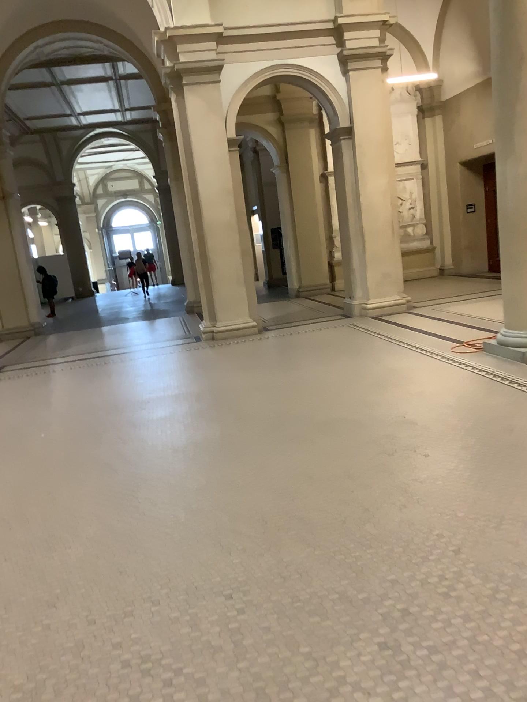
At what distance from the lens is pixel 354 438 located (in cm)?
425

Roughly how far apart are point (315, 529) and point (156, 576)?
2.72 feet

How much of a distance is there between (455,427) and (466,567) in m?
1.79

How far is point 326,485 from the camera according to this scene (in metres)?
3.53

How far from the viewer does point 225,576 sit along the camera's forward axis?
2.70 m

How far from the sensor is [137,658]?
2234mm

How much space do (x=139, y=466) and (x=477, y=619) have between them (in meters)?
2.60

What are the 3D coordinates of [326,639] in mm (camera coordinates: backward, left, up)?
(-2211, -243, -1119)

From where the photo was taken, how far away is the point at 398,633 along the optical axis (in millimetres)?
2199

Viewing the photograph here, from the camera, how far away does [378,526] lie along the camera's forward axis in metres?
2.98

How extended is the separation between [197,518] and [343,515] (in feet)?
2.68

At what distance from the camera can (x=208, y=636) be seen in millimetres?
2305

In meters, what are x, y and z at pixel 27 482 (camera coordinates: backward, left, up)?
(-4.14, 1.66, -0.99)

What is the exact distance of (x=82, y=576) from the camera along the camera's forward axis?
2.86 meters

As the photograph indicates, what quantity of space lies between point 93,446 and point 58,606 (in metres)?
2.12

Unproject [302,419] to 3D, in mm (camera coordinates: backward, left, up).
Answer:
(-4801, -325, -627)

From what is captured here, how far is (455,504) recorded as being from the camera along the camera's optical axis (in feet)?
10.2
